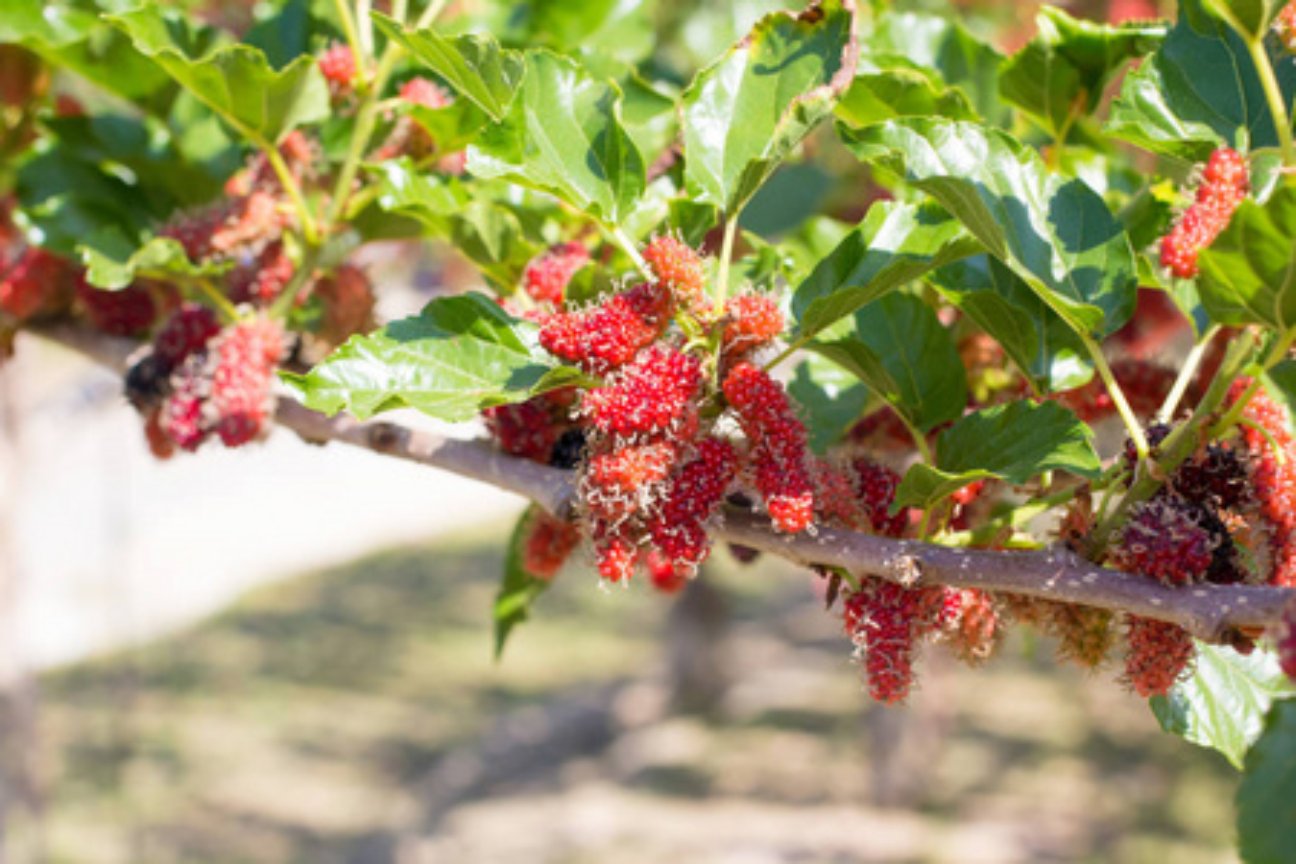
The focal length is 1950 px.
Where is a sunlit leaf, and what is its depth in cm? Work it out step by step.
Position in the image: (433, 364)
Edge pixels: (289, 384), (577, 372)
Size in pixels = √((577 − 289)² + (384 − 372)²) = 288 px
True size ≈ 4.5 cm
Depth = focal length × true size / size in pixels = 1950 × 4.5 / 288 = 30.5 cm
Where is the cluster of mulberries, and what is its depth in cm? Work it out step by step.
Position in the image: (660, 413)
Edge pixels: (577, 243), (709, 548)
Size in pixels = √((709 − 577)² + (548 − 243)²) = 332 px
True size ≈ 5.1 cm
Depth = focal length × true size / size in pixels = 1950 × 5.1 / 332 = 30.0 cm
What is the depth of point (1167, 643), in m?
0.297
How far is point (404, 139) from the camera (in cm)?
38.1
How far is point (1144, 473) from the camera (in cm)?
30.1
